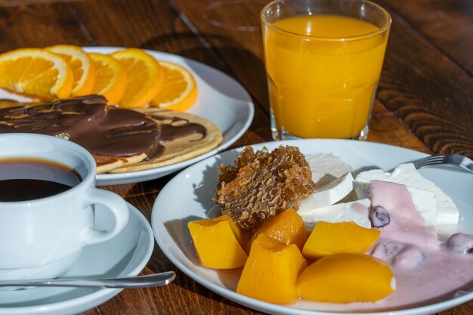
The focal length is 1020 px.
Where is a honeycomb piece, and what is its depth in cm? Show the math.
Location: (263, 185)
Edge pixels: (217, 204), (308, 165)
Apparent size = sqrt((308 - 217)**2 + (204 - 165)**2) = 99 px
Physical size ~ 5.9 cm
Distance from the camera = focal length * physical size / apparent size = 1020 * 5.9 / 99 = 60.8 cm
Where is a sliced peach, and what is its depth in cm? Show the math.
Location: (346, 279)
Edge pixels: (297, 282), (393, 276)
Apparent size = sqrt((393 - 297)**2 + (282 - 276)**2) = 96 px
Physical size ~ 5.1 cm
Distance from the camera = focal length * physical size / apparent size = 1020 * 5.1 / 96 = 54.2 cm
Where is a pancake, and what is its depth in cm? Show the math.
Location: (178, 144)
Edge pixels: (109, 171), (214, 125)
Apparent size = sqrt((214 - 109)**2 + (171 - 125)**2) = 115 px
Physical size ~ 8.0 cm
Distance from the camera = focal length * physical size / apparent size = 1020 * 8.0 / 115 = 71.0 cm
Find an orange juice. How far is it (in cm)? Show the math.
Location: (322, 73)
Edge pixels: (317, 137), (328, 14)
Apparent size = sqrt((328 - 317)**2 + (137 - 14)**2) = 123 px
Physical size ~ 8.7 cm
Distance from the camera = focal length * physical size / apparent size = 1020 * 8.7 / 123 = 72.1 cm
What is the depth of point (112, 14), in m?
0.966
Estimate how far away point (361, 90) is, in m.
0.727
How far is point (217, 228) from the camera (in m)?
0.576
